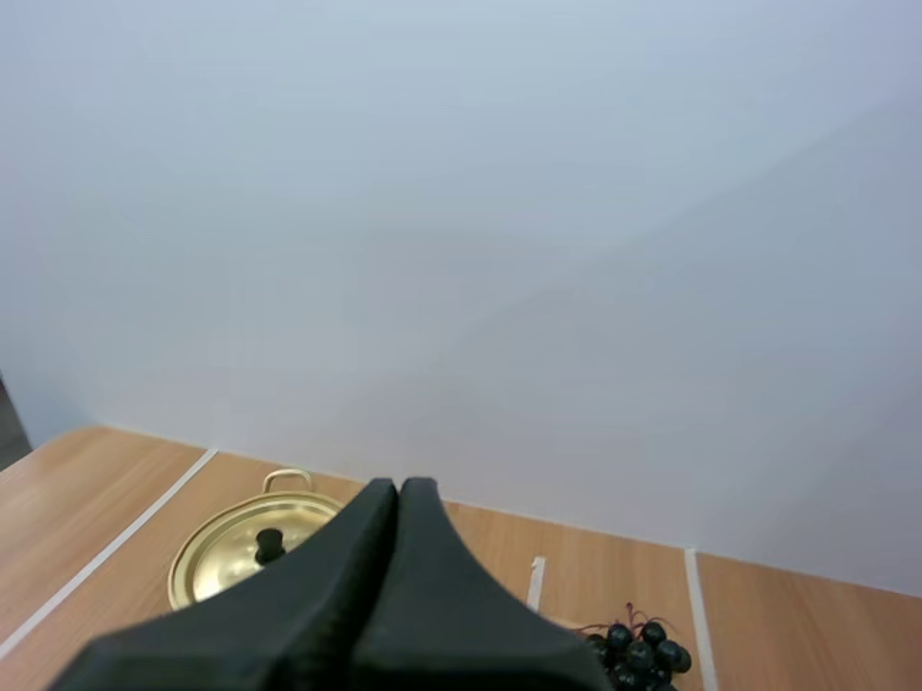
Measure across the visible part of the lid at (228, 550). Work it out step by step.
Actual size ~ 15.1 cm
Edges: (169, 595), (312, 488)
Size in pixels = sqrt((312 - 169)**2 + (595 - 488)**2) = 179 px
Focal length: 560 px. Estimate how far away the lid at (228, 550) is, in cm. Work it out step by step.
Depth = focal length * actual size / size in pixels = 560 * 15.1 / 179 = 47.2 cm
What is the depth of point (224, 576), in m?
0.467
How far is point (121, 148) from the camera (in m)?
0.577
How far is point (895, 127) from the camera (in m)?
0.406
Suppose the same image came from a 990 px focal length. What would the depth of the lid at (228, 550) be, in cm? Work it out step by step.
Depth = focal length * actual size / size in pixels = 990 * 15.1 / 179 = 83.5 cm
